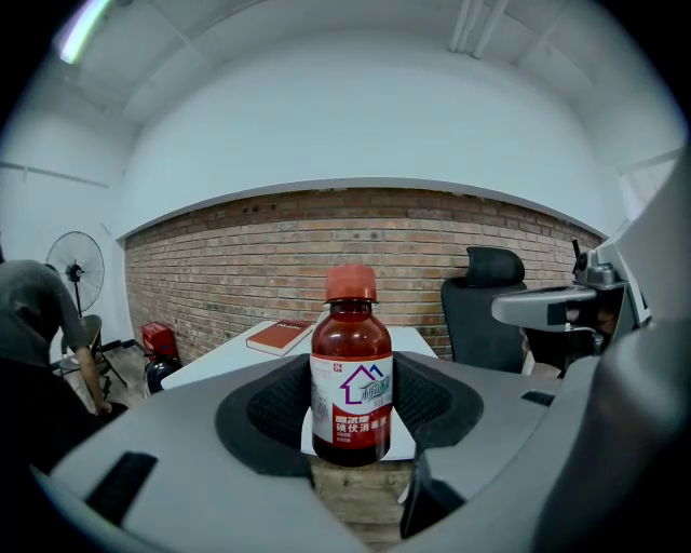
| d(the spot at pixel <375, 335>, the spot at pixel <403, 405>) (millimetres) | 42 |
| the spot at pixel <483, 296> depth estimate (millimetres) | 559 |
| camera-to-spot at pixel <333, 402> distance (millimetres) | 67 |
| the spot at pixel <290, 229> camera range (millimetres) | 772 |
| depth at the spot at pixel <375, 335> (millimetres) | 77 |
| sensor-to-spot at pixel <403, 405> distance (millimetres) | 69 |
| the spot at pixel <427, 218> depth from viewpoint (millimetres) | 711 |
